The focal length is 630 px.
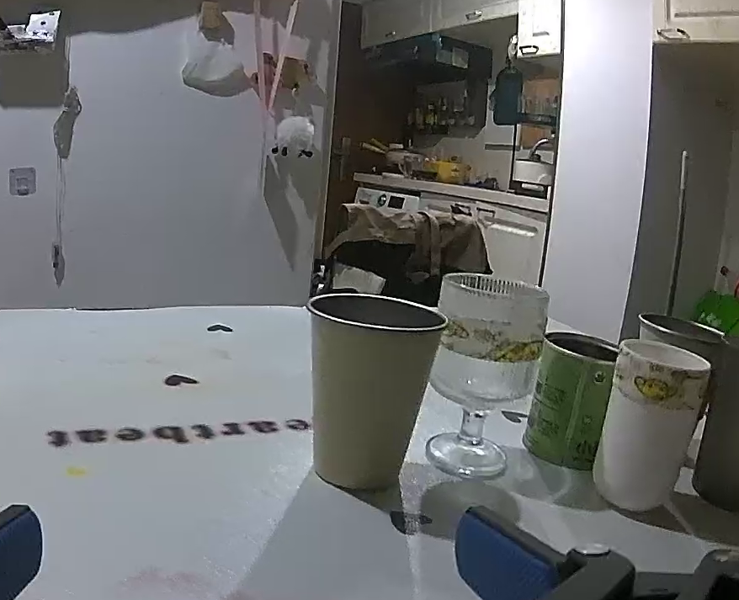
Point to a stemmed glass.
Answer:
[482,374]

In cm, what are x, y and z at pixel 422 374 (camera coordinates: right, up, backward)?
(3.1, -4.2, -36.3)

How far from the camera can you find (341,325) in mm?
343

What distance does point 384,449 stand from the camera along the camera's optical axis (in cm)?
37.0

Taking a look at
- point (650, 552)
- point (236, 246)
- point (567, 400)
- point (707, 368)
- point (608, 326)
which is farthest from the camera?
point (608, 326)

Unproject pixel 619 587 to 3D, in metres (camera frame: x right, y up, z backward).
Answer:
(0.041, -0.042, -0.085)

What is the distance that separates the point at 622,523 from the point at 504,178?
9.606 ft

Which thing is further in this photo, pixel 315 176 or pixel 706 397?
pixel 315 176

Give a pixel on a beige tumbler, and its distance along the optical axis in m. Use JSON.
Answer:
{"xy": [373, 390], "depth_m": 0.353}

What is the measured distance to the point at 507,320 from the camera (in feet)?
1.270

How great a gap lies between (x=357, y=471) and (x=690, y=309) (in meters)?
2.104

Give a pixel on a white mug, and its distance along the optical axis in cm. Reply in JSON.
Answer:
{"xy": [651, 419], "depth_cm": 36.3}

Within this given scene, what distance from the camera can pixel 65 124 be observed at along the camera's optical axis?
116.4 centimetres

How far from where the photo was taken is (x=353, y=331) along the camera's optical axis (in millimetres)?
341

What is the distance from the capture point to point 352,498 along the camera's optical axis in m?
0.362

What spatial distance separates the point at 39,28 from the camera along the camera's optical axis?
106.4 cm

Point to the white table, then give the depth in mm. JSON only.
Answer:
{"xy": [124, 508], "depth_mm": 309}

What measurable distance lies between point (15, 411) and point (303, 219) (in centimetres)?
108.9

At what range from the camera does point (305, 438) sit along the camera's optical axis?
0.440m

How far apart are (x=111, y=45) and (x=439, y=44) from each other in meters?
2.244

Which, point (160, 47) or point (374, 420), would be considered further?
point (160, 47)

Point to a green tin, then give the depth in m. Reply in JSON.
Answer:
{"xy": [573, 399], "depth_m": 0.438}
